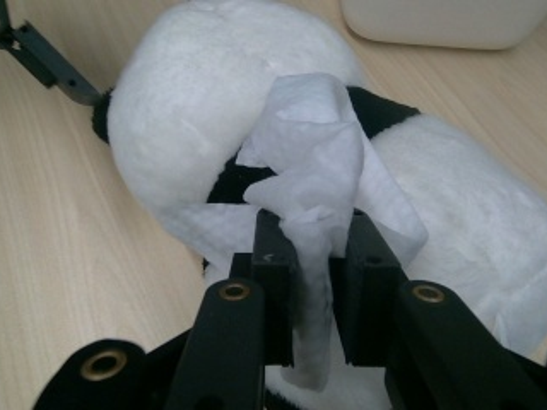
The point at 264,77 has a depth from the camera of 14.1 cm.
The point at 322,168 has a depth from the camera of 9.2 cm.
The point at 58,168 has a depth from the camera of 25.3 cm.
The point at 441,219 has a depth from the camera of 11.2 cm.
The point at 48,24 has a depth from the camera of 31.3 cm.
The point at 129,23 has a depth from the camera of 32.1 cm.
